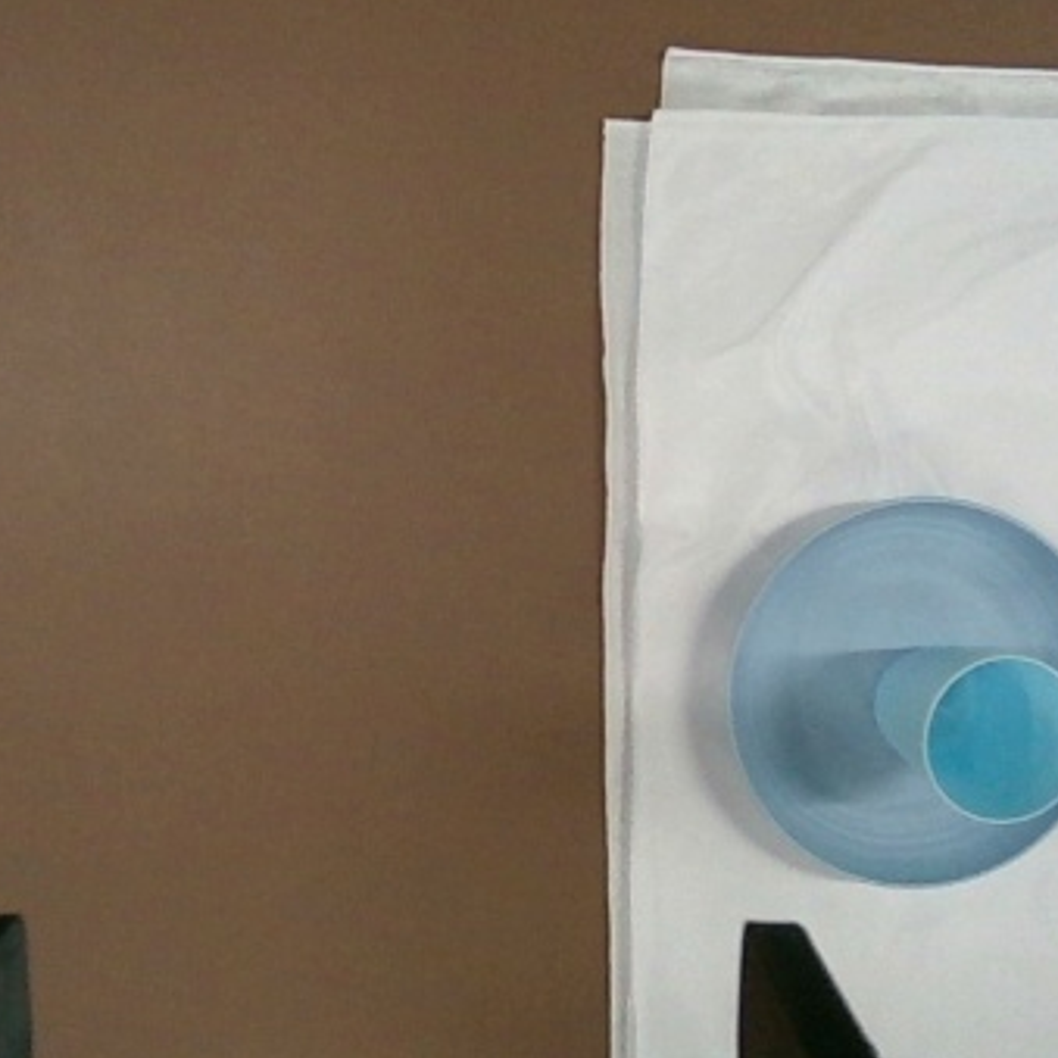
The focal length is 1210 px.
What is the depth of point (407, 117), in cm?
60.3
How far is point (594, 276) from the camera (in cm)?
61.1
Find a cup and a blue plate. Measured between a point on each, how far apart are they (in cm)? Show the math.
Cup: at (987, 722), depth ≈ 59.0 cm
Blue plate: at (903, 575), depth ≈ 61.8 cm
Gap in the image plane ≈ 7.8 cm
Depth gap = 61.8 − 59.0 = 2.8 cm
Total distance = √(gap in the image plane² + depth gap²) = √(7.8² + 2.8²) = 8.3 cm
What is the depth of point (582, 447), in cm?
61.5
